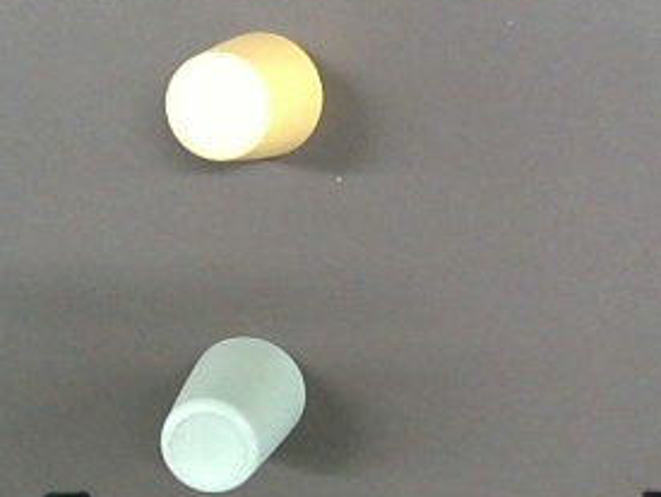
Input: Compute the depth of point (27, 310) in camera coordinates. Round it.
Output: 63cm
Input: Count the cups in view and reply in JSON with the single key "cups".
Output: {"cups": 2}
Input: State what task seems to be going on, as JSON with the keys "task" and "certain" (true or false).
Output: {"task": "possibly picking up, moving or stacking the cups", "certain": false}
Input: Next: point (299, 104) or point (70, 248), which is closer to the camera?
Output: point (299, 104)
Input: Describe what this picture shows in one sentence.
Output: Seen from above, a yellow cup and a pale mint-green cup stand upside down on a plain grey surface.
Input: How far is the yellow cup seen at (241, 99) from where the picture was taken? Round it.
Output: 49cm
